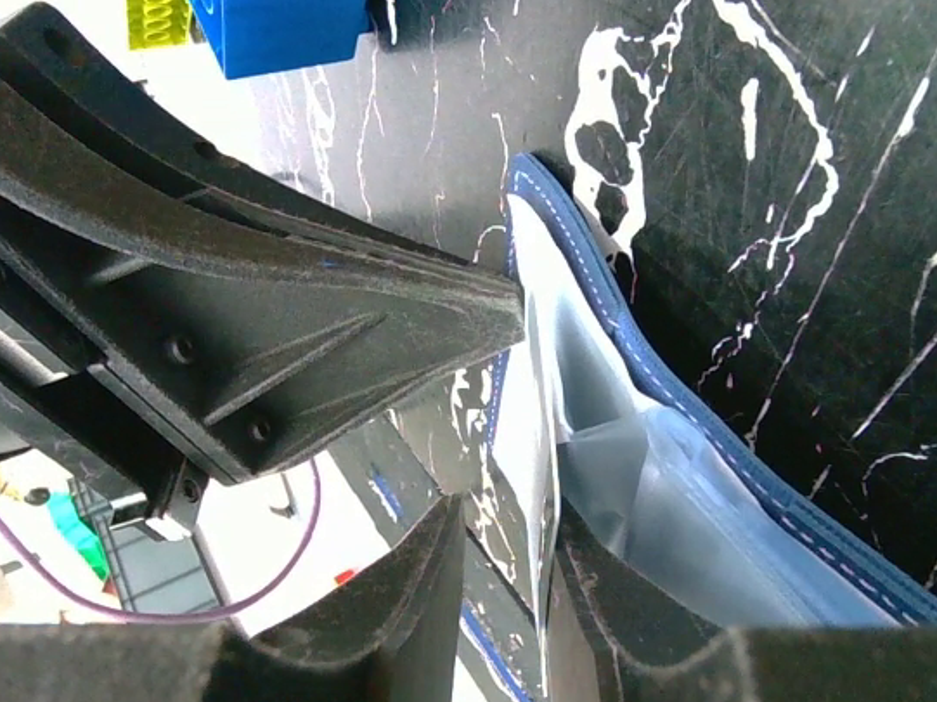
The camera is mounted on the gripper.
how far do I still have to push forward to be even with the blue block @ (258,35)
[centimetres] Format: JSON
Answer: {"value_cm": 10.5}
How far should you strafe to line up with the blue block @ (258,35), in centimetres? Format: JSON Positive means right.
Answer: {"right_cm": -6.3}
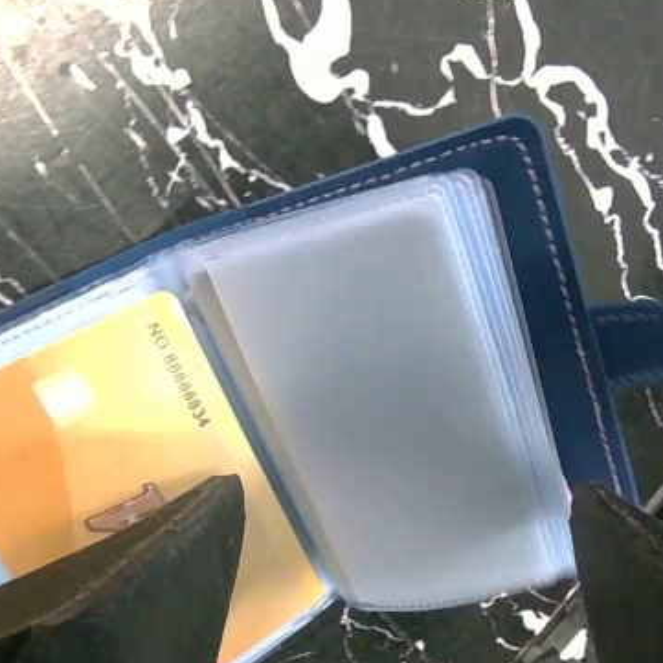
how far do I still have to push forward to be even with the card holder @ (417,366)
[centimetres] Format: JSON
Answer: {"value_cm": 1.9}
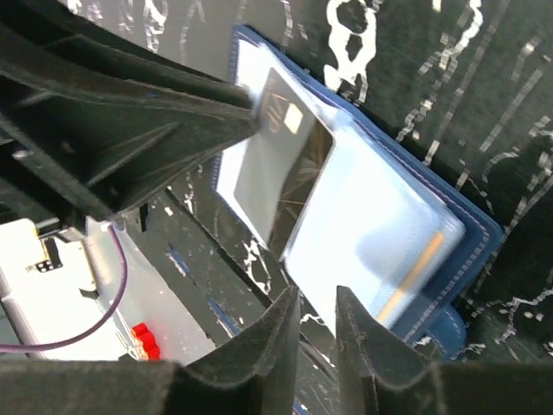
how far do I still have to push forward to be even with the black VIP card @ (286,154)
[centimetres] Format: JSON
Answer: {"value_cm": 6.9}
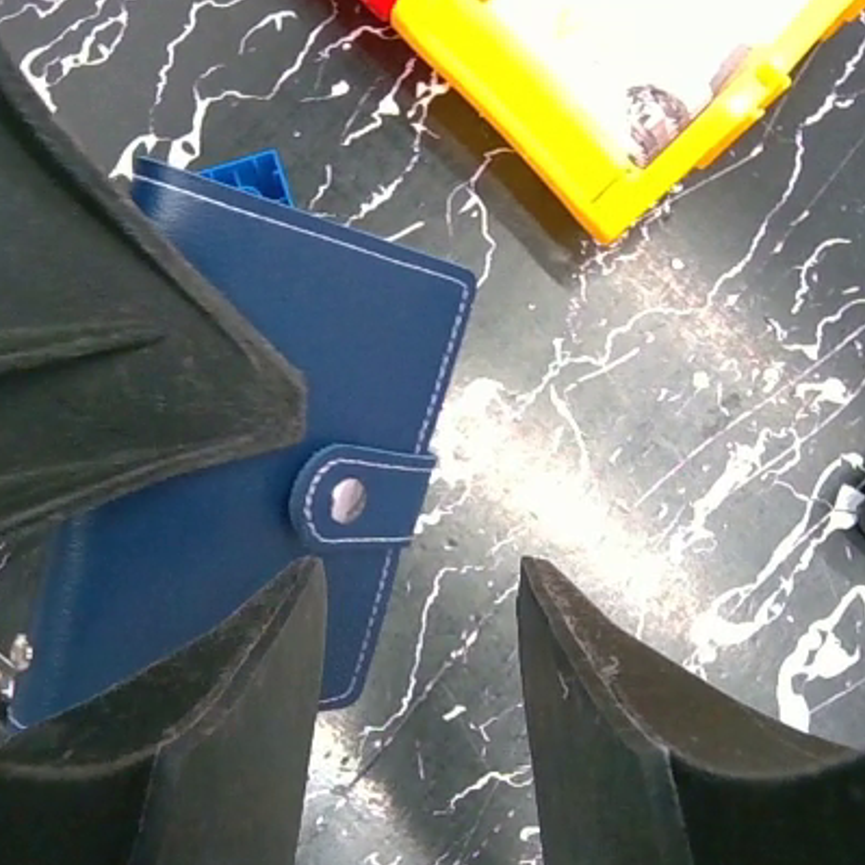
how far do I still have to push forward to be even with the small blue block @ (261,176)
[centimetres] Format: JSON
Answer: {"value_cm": 19.7}
